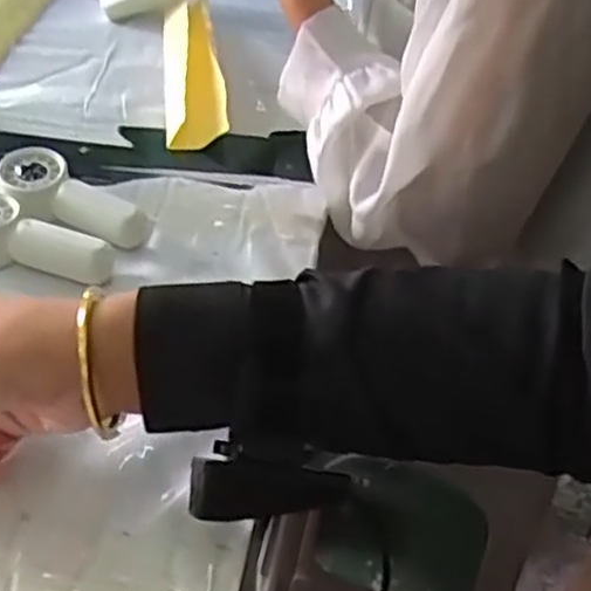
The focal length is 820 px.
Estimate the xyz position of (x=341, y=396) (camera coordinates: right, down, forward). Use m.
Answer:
(0.019, 0.042, 0.344)

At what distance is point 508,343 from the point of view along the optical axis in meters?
0.34

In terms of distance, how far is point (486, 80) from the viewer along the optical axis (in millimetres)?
505

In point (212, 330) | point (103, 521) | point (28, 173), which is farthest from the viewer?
point (28, 173)

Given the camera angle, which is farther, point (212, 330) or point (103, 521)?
point (103, 521)

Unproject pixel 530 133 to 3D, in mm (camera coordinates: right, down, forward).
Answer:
(150, -103, 537)

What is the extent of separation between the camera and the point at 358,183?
56.6cm

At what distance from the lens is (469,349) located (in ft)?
1.12

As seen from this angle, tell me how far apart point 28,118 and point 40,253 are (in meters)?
0.20

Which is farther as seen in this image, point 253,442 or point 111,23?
point 111,23

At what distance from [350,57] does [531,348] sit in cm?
31.4

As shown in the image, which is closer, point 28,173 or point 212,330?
point 212,330

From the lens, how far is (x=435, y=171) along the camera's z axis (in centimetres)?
55.0

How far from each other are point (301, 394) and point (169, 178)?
328 millimetres

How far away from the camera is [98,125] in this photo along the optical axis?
680 mm

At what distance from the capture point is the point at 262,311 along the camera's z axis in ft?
1.15

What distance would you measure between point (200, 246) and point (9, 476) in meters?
0.22

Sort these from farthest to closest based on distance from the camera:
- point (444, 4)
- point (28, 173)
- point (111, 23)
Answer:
point (111, 23), point (28, 173), point (444, 4)

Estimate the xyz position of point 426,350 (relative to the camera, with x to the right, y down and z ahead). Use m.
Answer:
(0.053, 0.022, 0.338)

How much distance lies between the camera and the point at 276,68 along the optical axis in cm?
76.5

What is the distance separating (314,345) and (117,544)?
14.7 centimetres

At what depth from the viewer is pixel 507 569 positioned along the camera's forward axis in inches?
38.68

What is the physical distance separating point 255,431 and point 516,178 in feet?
0.96
